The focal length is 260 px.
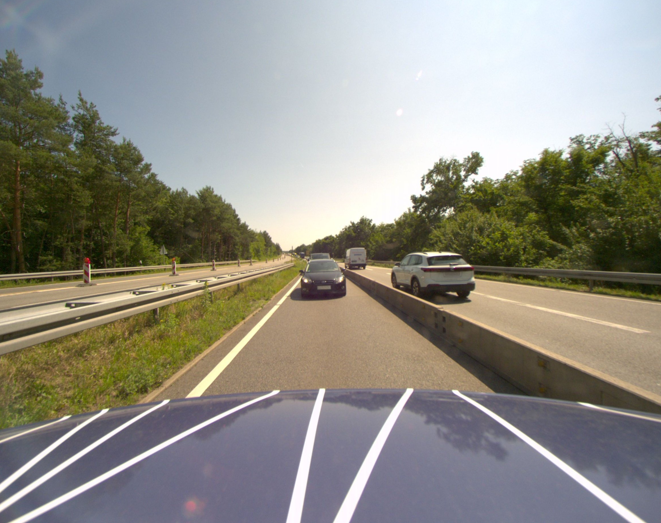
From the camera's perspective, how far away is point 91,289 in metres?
12.9

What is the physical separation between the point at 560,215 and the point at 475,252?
11847mm

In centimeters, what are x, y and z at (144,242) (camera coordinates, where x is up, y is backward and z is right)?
(224, -3039, -2237)

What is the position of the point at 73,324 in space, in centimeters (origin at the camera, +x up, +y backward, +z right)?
(-75, -300, -308)

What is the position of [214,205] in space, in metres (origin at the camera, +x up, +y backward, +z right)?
(10.31, -47.32, -21.61)

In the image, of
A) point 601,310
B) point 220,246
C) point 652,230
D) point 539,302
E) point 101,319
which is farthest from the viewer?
point 220,246

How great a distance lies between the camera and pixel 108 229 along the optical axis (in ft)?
107

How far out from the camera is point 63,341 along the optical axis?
293 cm

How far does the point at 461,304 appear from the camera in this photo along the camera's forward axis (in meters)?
6.32

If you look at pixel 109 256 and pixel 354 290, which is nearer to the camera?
pixel 354 290

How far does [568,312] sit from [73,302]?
15593mm

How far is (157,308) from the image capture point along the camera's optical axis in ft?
15.3

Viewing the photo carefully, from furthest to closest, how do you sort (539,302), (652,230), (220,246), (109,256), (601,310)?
1. (220,246)
2. (109,256)
3. (652,230)
4. (539,302)
5. (601,310)

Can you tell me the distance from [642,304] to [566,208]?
22.6 metres

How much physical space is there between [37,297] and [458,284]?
15.7 metres

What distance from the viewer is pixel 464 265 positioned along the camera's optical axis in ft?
21.5

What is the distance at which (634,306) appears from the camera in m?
7.85

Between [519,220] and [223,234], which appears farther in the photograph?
[223,234]

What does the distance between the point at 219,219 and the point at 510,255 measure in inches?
1719

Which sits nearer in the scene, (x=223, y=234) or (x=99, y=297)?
(x=99, y=297)

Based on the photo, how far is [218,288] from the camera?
7459mm

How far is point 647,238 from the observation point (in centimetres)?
1094

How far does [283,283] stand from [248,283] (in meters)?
3.52
